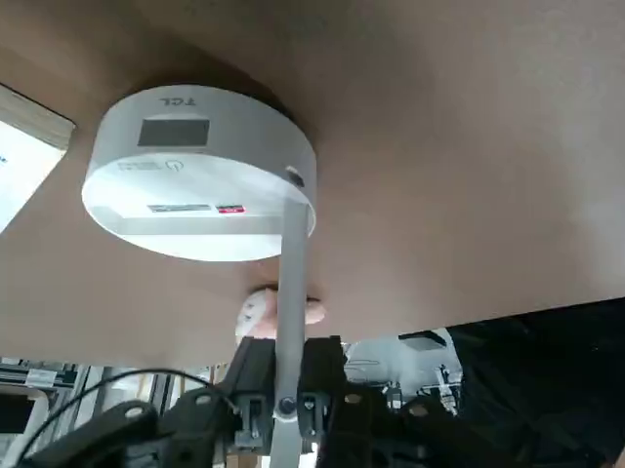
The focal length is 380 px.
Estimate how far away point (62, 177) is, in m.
0.24
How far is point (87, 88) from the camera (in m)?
0.18
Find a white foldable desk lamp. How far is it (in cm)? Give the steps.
Position in the image: (201, 175)
Opposite edges: (87, 173), (315, 173)
Span in pixels = 315 - 87 = 228 px
True span ≈ 10.5 cm
Distance = focal length · true span / span in pixels = 380 · 10.5 / 228 = 17.5 cm
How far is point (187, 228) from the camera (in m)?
0.21
